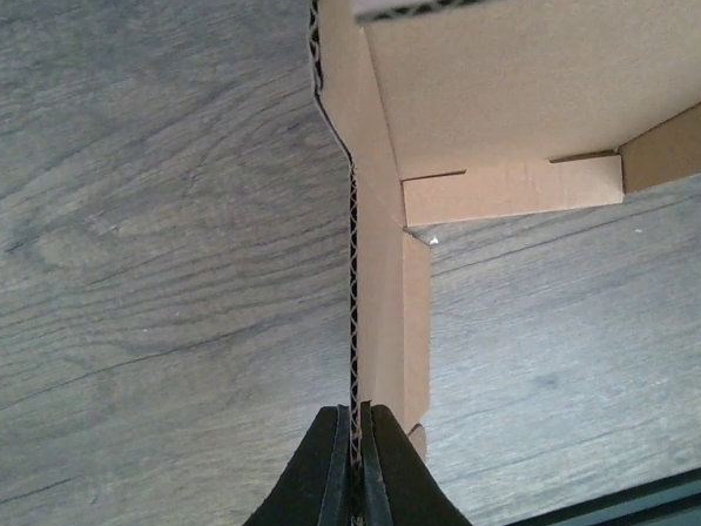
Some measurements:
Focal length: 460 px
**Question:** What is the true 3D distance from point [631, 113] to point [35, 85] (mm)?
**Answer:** Approx. 352 millimeters

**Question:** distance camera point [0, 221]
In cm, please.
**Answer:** Approx. 30.9 centimeters

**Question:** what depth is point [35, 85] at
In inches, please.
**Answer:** Approx. 12.0 inches

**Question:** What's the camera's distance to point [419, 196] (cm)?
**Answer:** Approx. 28.3 centimeters

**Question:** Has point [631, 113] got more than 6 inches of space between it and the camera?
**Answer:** Yes

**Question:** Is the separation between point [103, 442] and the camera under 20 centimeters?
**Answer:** No

